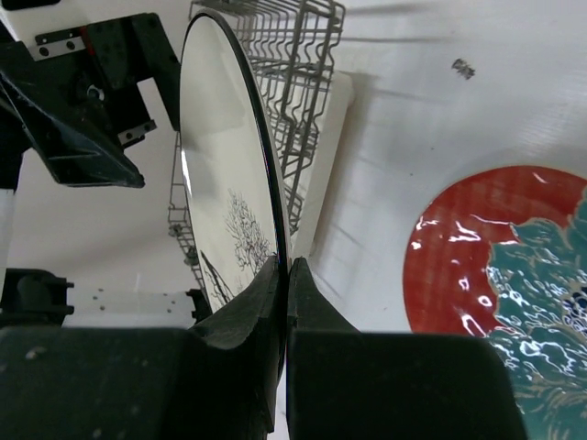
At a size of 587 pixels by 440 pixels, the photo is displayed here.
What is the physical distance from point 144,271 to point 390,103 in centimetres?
72.2

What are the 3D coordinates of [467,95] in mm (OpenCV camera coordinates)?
(160, -117, 345)

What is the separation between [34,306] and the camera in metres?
0.46

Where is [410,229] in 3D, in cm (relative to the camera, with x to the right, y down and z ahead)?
(12.2, 1.4, 40.2)

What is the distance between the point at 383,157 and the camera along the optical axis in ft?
1.44

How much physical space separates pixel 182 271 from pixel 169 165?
28.9 cm

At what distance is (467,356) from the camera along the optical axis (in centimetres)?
3.2

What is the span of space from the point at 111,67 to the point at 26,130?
0.273 ft

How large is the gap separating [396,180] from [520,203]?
5.95 inches

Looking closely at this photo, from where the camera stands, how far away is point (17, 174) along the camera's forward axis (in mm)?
349

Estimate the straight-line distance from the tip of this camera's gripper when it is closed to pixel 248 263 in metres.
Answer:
0.07

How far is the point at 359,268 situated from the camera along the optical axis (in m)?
0.47

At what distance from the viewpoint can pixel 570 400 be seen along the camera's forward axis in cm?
25.8

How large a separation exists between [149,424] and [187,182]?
11.09 inches

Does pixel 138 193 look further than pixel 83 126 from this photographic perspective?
Yes

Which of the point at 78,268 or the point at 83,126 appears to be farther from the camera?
the point at 78,268

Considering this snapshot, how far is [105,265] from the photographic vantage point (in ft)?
2.71

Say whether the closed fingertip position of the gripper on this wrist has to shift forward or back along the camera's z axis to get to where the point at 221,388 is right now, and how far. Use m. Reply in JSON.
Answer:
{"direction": "back", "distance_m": 0.102}

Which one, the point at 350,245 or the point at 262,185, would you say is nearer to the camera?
the point at 262,185

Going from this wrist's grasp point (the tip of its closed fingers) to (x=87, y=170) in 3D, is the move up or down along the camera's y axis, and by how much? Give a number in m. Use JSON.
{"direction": "up", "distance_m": 0.054}

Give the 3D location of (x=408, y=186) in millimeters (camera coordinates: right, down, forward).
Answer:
(121, -35, 405)

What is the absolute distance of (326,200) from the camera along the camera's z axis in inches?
21.02

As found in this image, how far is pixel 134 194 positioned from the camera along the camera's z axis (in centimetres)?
79.4

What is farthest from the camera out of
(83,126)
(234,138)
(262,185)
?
(83,126)

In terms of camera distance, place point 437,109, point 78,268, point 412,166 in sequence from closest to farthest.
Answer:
point 437,109 < point 412,166 < point 78,268

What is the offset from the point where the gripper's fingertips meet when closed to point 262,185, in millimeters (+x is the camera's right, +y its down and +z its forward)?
(-12, -34, 21)

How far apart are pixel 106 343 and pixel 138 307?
0.58 metres
